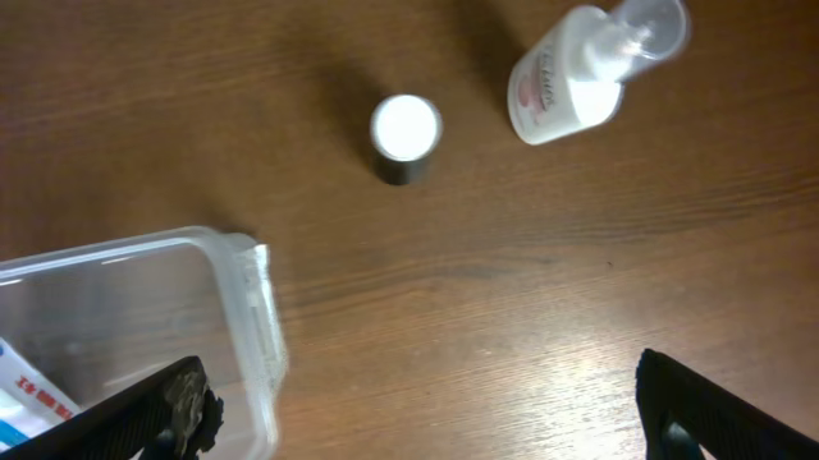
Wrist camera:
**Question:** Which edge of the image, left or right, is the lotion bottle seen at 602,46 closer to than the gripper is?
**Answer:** right

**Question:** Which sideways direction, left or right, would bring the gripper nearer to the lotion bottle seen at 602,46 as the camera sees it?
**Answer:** right

